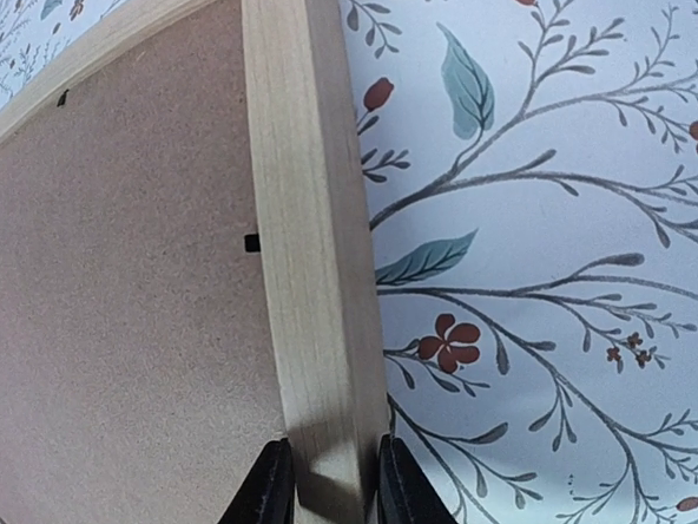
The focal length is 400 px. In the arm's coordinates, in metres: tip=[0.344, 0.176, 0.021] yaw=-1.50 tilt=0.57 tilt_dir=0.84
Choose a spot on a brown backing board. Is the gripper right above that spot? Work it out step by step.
Brown backing board: at (113, 372)
Going straight down, the gripper lands at: (335, 457)
Error right in the image ≈ -0.090 m
Error up in the image ≈ 0.008 m
Image right, in the arm's axes = (cos(yaw), sin(yaw)) = (cos(-1.50), sin(-1.50)) = (0.071, -0.997)
Image up, in the arm's axes = (-sin(yaw), cos(yaw)) = (0.997, 0.071)
Move = error right × image right + error up × image up = -0.090 × (0.071, -0.997) + 0.008 × (0.997, 0.071) = (0.002, 0.090) m
New position = tip + move = (0.344, 0.176) + (0.002, 0.090) = (0.346, 0.266) m
Length of the move = √(0.002² + 0.090²) = 0.090 m
Lined up (within 0.02 m)? 0.090 ≥ 0.02, so no
